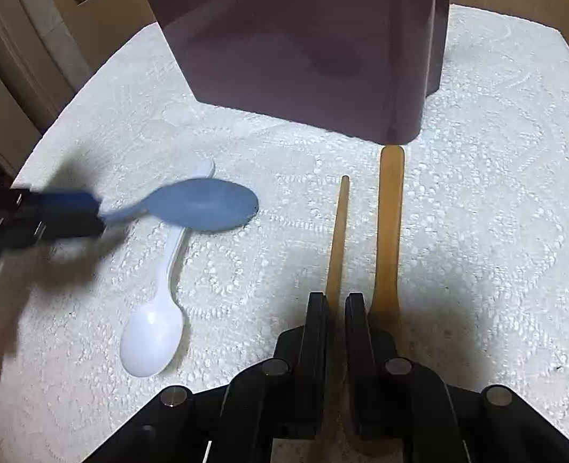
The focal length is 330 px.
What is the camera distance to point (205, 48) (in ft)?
0.59

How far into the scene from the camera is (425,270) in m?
0.13

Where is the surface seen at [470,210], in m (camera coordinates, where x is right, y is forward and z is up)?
(0.089, 0.139, 0.009)

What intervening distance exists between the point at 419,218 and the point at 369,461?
11.0 centimetres

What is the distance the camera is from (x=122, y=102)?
0.915 feet

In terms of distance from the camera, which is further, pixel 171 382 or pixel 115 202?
pixel 115 202

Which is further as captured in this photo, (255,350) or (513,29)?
(513,29)

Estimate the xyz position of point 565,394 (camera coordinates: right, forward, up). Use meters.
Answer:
(0.111, 0.085, -0.071)

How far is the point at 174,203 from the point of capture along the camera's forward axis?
0.564ft

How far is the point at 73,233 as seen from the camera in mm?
151

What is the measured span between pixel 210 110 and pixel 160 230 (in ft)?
0.33

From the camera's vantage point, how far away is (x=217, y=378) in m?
0.13

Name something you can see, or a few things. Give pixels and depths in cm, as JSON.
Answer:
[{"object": "blue spoon", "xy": [201, 204], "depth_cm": 16.8}, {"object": "white plastic spoon", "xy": [156, 324], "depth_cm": 14.9}, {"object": "white cloth", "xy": [498, 195], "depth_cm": 13.9}, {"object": "purple utensil caddy", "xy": [305, 40], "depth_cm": 13.8}, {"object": "thin wooden stick", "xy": [338, 228], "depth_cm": 15.3}, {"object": "wooden spatula", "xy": [388, 228], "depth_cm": 14.6}]

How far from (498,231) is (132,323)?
188mm

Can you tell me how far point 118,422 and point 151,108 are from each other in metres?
0.24

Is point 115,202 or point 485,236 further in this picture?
point 115,202

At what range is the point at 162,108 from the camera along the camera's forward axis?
0.815ft

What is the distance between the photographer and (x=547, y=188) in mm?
132
